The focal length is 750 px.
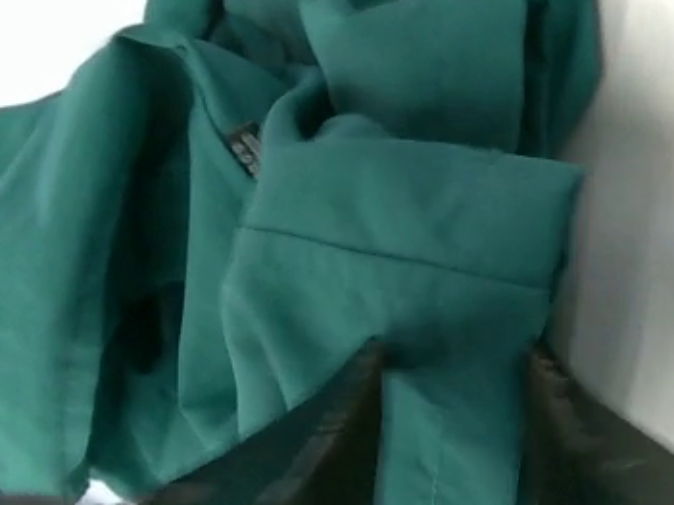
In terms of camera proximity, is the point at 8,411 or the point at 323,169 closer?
the point at 323,169

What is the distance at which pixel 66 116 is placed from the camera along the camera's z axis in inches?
9.94

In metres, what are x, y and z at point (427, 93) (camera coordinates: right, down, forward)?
(0.022, -0.038, 0.179)

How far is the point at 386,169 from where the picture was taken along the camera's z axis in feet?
0.558

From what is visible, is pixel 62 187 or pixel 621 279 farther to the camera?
pixel 62 187

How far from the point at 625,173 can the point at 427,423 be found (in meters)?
0.075

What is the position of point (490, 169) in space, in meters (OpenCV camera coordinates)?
(0.033, -0.018, 0.160)

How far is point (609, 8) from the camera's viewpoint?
17.6 centimetres

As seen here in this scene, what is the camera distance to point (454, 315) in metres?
0.163

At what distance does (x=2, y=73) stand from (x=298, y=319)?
25.61 inches

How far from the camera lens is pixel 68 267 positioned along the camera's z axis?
0.832 feet

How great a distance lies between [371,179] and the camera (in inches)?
6.76

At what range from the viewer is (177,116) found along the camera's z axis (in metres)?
0.261

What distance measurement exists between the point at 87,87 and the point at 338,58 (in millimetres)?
92

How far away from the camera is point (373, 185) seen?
0.172m

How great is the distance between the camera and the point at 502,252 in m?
0.157

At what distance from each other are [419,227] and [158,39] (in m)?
0.113

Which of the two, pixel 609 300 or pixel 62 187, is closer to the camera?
pixel 609 300

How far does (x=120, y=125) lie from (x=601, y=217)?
15.1 cm

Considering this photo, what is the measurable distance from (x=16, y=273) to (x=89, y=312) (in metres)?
0.024

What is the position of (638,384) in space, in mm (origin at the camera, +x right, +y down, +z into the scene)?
(72, 31, 171)
